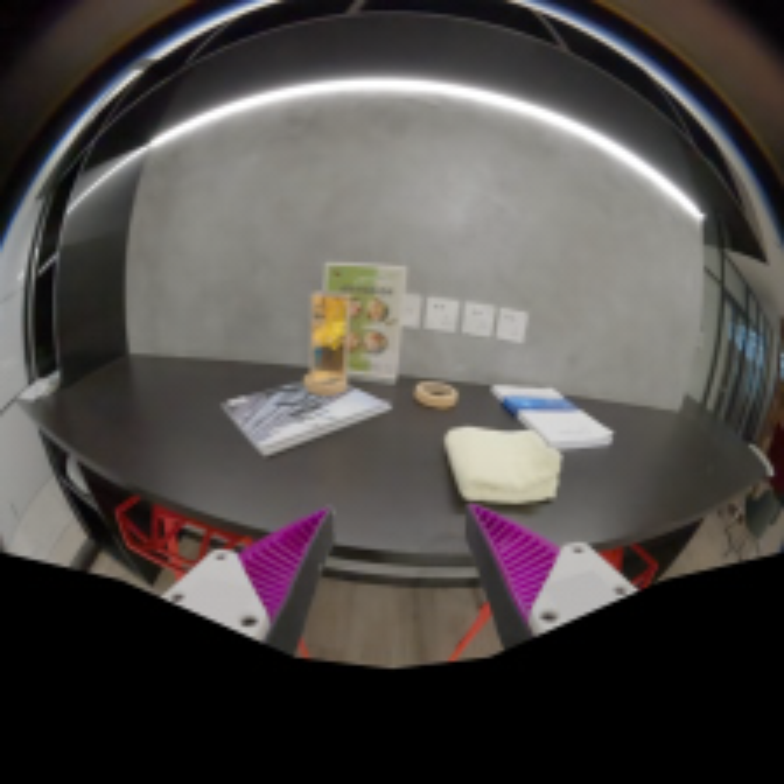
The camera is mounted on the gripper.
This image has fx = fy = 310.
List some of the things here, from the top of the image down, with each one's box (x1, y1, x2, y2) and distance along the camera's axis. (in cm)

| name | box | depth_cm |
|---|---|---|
| white wall socket | [402, 294, 424, 329] | 81.2 |
| white wall socket | [424, 298, 458, 332] | 81.8 |
| white wall socket | [462, 301, 497, 336] | 81.6 |
| white wall socket | [497, 308, 528, 343] | 81.3 |
| tape roll | [413, 382, 458, 410] | 77.6 |
| magazine | [224, 382, 392, 455] | 55.8 |
| white and blue book | [490, 385, 612, 452] | 64.0 |
| pale yellow folded towel | [444, 427, 564, 504] | 44.8 |
| red metal chair | [448, 602, 494, 662] | 63.6 |

